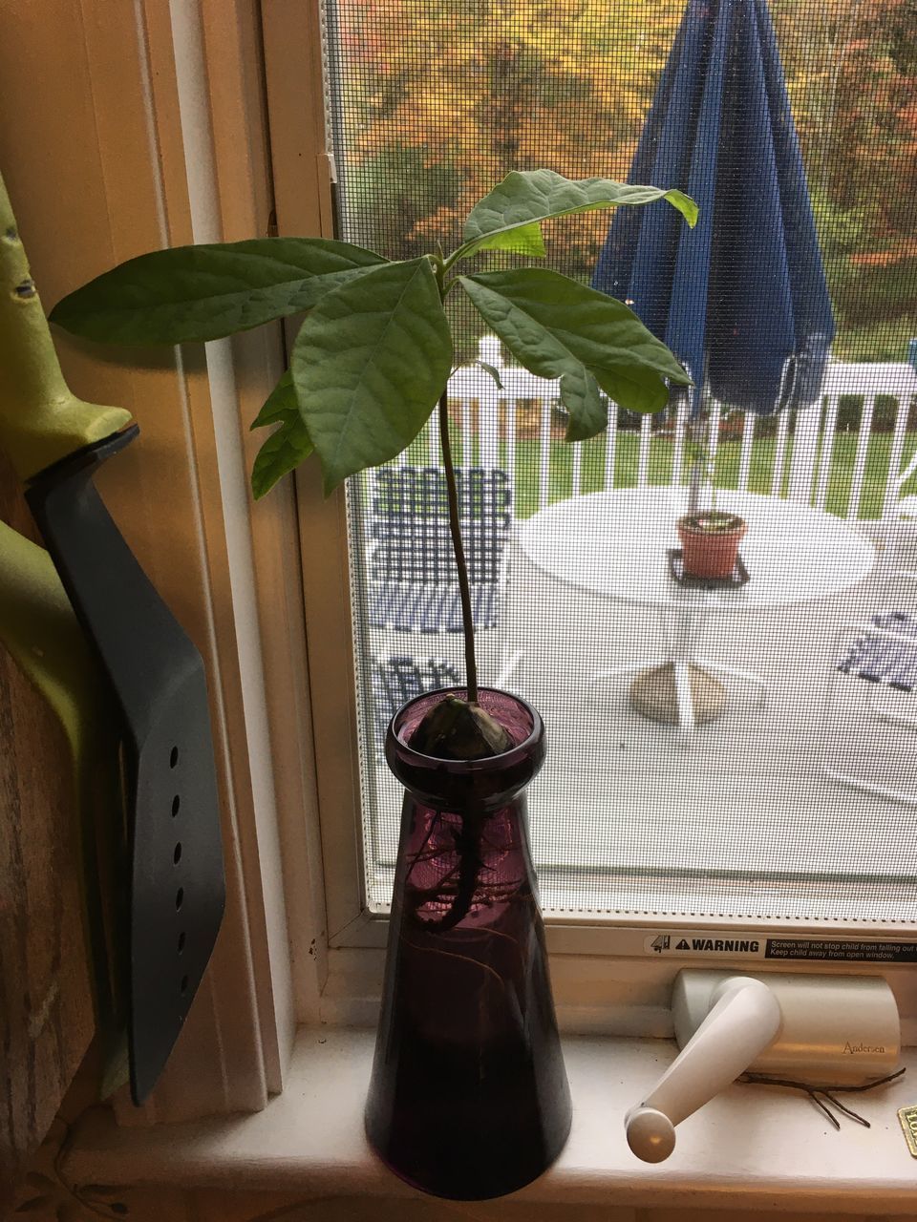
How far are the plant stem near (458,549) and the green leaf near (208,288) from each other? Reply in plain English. The estimated distance from the green leaf near (208,288) to the plant stem near (458,549) is 13.6 cm.
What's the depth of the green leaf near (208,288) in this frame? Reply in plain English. The green leaf near (208,288) is at a depth of 48.0 cm.
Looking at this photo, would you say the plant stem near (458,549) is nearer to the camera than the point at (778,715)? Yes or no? yes
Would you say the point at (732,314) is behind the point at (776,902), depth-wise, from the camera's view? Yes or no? no
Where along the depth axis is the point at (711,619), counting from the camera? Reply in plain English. From the viewpoint of this photo, the point at (711,619) is 68.9 cm away.
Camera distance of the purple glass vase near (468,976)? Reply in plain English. The purple glass vase near (468,976) is at a depth of 60.6 cm.
